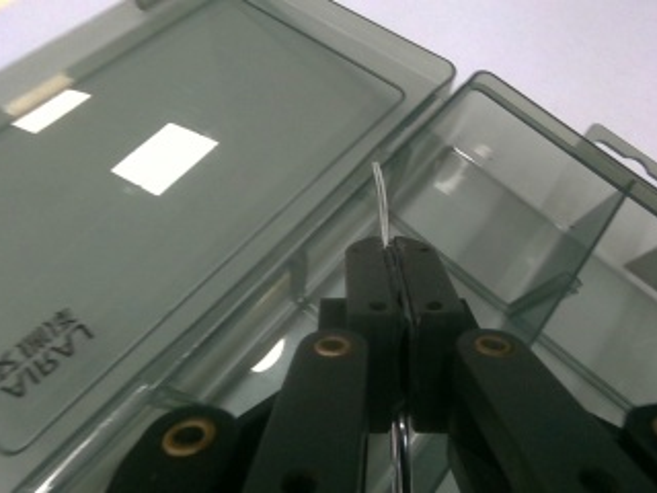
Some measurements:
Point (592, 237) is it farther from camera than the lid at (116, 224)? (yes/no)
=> No
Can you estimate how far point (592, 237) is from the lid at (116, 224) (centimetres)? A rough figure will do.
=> 17cm
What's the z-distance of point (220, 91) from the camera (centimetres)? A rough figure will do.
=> 19cm
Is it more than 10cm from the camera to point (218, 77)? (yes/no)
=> Yes
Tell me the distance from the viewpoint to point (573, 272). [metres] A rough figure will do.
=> 0.13m
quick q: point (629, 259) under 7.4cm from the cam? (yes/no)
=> No
